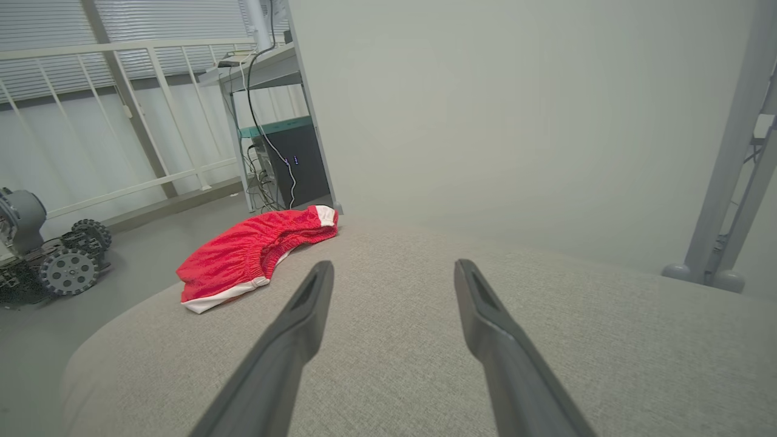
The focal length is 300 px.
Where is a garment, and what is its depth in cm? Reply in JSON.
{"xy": [255, 251], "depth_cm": 40.3}
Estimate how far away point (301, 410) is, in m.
0.218
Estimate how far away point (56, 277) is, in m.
1.236
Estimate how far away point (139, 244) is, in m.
1.839
